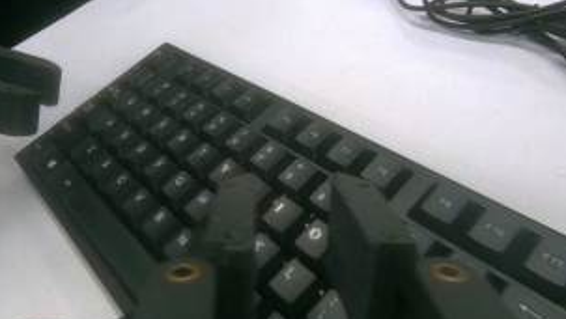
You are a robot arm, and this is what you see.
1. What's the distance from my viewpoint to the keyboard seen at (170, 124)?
22.5cm
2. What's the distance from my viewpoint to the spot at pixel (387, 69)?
24.4cm
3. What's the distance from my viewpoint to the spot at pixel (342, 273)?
9.4cm
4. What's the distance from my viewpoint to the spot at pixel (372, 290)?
7.6cm
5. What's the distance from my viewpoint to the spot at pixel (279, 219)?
16.9cm
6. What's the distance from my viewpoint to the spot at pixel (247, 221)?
8.4cm
